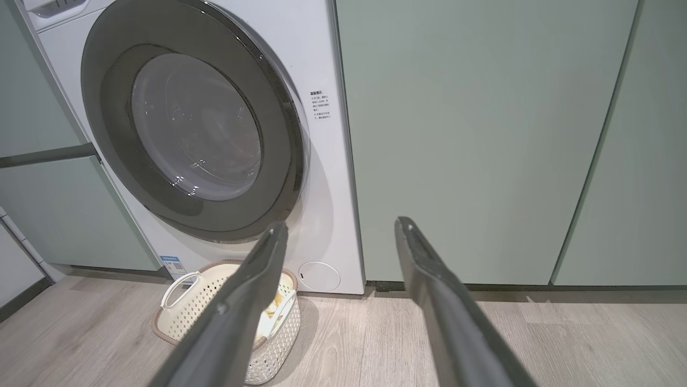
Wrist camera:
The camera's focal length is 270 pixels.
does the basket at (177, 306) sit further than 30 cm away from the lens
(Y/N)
Y

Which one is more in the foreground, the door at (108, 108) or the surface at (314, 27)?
The door at (108, 108) and the surface at (314, 27) differ in depth, and the closer of them is the surface at (314, 27).

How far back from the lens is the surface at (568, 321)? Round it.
In this image, the depth of the surface at (568, 321) is roughly 58 cm.

